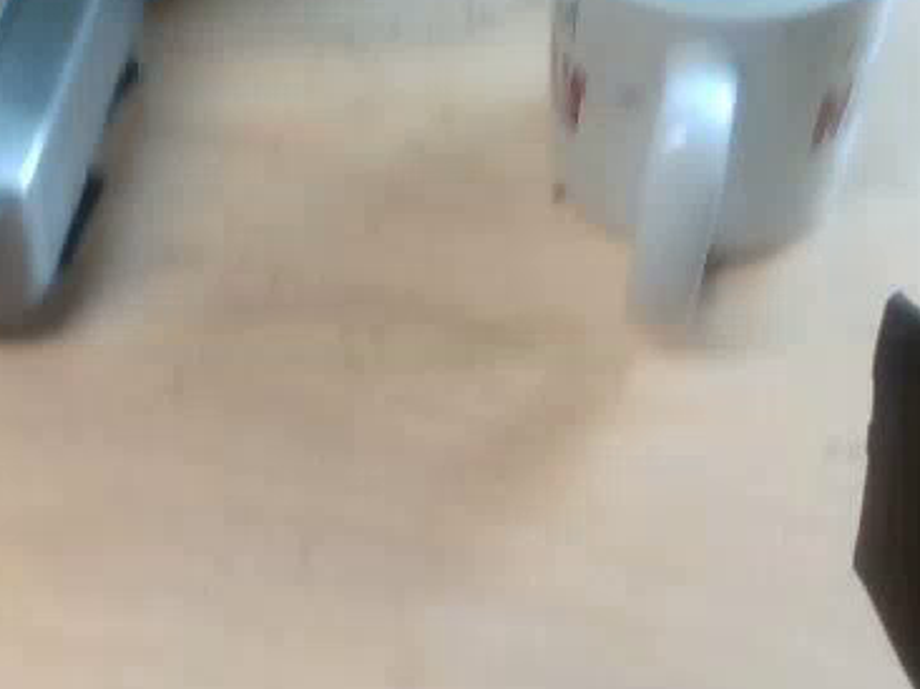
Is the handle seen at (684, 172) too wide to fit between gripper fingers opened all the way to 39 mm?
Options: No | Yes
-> No
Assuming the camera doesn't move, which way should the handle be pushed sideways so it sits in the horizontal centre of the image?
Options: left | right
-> left
